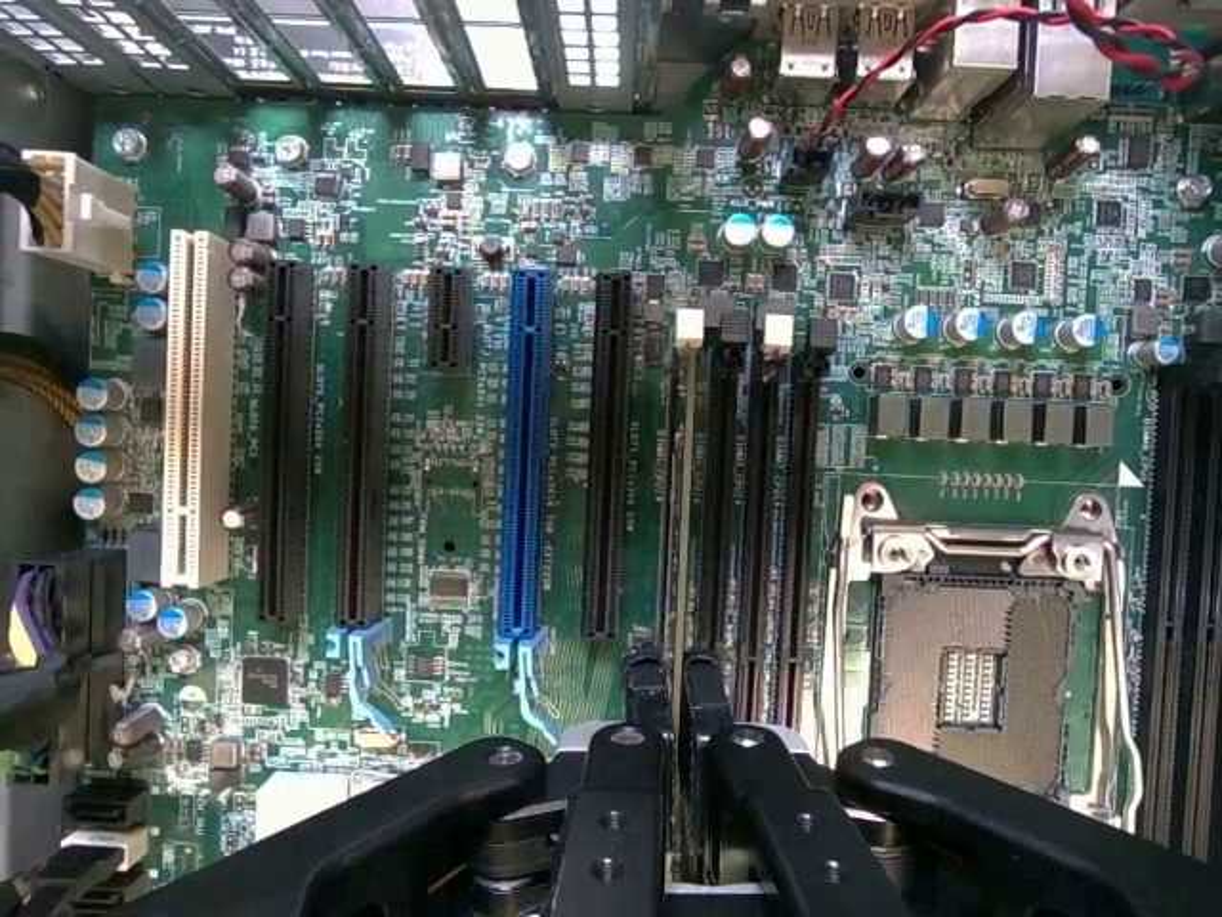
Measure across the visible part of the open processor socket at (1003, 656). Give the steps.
True size ≈ 7.7 cm
Opposite edges: (821, 649), (1124, 662)
Apparent size = √((1124 - 821)² + (662 - 649)²) = 303 px
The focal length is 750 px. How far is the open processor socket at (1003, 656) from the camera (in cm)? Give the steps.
Distance = focal length × true size / apparent size = 750 × 7.7 / 303 = 19.1 cm
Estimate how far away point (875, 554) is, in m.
0.187
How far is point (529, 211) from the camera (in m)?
0.192
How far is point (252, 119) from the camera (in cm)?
19.2
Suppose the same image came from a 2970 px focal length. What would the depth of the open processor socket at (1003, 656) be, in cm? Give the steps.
Distance = focal length × true size / apparent size = 2970 × 7.7 / 303 = 75.5 cm
